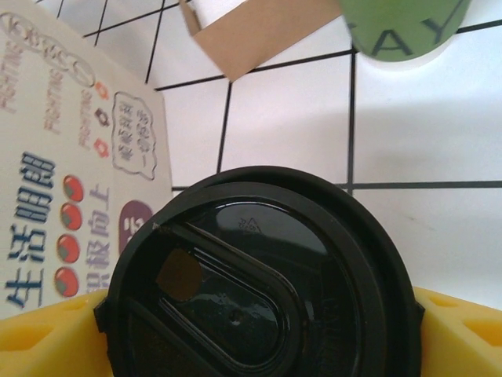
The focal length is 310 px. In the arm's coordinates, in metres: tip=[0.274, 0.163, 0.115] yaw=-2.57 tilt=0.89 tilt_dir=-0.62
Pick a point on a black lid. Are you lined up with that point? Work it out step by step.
Black lid: pixel (251, 283)
Where the gripper would land if lowered straight down: (257, 306)
Error right in the picture ≈ 0.004 m
Error up in the picture ≈ 0.006 m
Picture right, in the arm's axes = (cos(yaw), sin(yaw)) = (cos(-2.57), sin(-2.57)) = (-0.841, -0.541)
Picture up, in the arm's axes = (-sin(yaw), cos(yaw)) = (0.541, -0.841)
Move = error right × picture right + error up × picture up = 0.004 × (-0.841, -0.541) + 0.006 × (0.541, -0.841) = (0.000, -0.007) m
Target = tip + move = (0.274, 0.163) + (0.000, -0.007) = (0.274, 0.156) m
Length of the move = √(0.000² + (-0.007)²) = 0.007 m
Lined up (within 0.02 m)? 0.007 < 0.02, so yes
